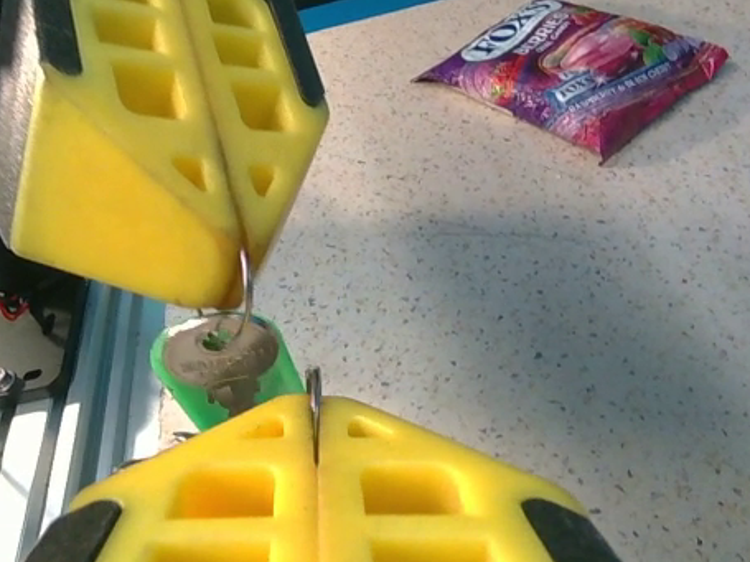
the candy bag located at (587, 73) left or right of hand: Right.
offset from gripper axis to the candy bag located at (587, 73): 176 mm right / 42 mm down.
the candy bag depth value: 412 mm.
